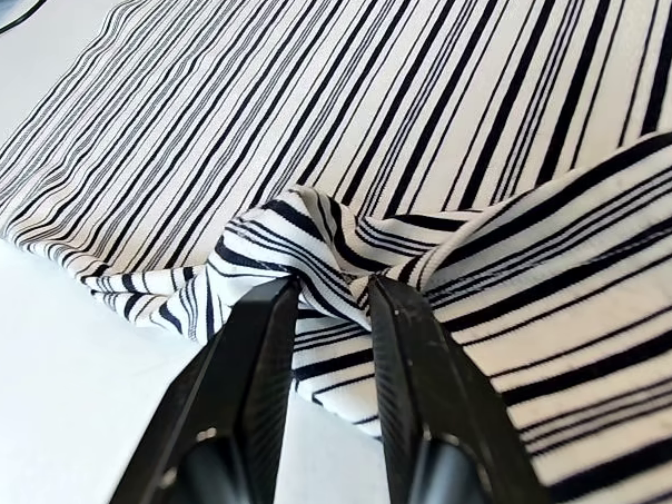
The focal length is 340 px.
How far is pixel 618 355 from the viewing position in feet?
0.268

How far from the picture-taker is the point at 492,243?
0.104 metres

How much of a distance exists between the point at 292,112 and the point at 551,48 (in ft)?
0.380

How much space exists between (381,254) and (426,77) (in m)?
0.091

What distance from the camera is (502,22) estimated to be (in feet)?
0.502

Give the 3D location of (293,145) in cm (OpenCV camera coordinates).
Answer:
(-2.0, -5.1, 16.5)

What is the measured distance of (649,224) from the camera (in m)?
0.089

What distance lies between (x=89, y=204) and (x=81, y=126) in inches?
3.34

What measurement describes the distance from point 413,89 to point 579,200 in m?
0.088

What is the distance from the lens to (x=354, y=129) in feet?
0.509

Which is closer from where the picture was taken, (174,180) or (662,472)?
(662,472)

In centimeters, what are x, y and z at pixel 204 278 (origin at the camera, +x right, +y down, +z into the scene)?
(-4.7, 1.0, 12.1)

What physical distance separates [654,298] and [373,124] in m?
0.117

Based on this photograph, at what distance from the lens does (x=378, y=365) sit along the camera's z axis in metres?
0.077

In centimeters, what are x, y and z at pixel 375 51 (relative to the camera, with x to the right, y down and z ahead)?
(2.0, -10.0, 17.4)

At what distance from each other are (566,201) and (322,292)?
0.252ft

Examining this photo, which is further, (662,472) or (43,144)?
(43,144)

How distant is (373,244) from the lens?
0.118m

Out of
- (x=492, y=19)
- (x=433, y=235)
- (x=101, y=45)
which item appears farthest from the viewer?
(x=101, y=45)

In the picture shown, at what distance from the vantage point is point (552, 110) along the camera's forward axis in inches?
4.90

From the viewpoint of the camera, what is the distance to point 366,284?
104mm

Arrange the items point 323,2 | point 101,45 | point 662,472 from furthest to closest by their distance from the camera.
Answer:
point 101,45
point 323,2
point 662,472

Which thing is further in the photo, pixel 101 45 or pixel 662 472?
pixel 101 45
